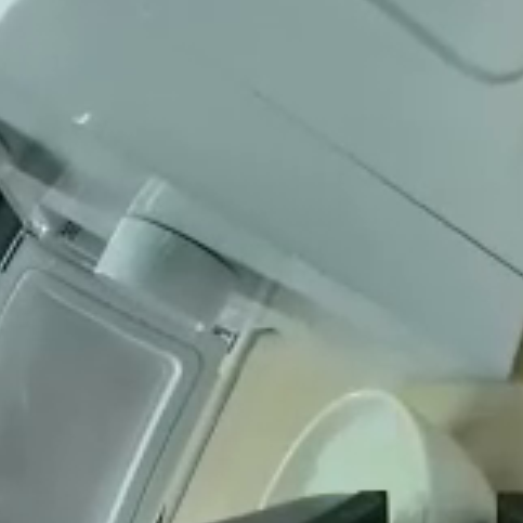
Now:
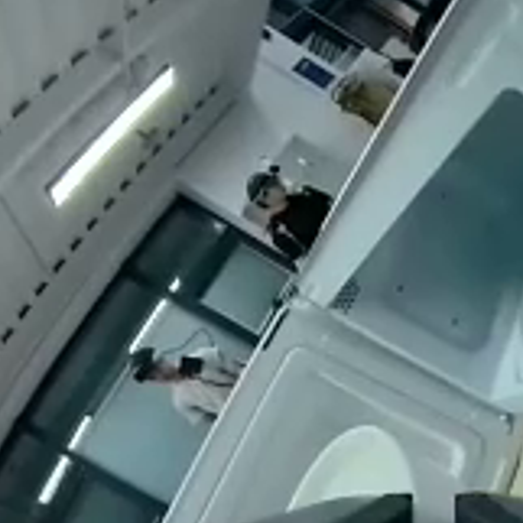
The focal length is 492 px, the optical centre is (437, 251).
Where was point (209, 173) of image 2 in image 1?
hidden
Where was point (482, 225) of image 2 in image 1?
hidden
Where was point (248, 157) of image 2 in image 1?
hidden
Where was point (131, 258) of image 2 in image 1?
hidden
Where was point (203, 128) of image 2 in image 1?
hidden
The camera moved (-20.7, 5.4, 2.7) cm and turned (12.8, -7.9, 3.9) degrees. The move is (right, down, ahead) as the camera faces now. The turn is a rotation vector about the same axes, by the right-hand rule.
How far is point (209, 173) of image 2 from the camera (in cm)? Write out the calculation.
Match in image 1: hidden, so can't triangulate
Estimated depth ≈ 443.7 cm
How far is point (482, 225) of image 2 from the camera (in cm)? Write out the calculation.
Match in image 1: hidden, so can't triangulate
Estimated depth ≈ 54.7 cm
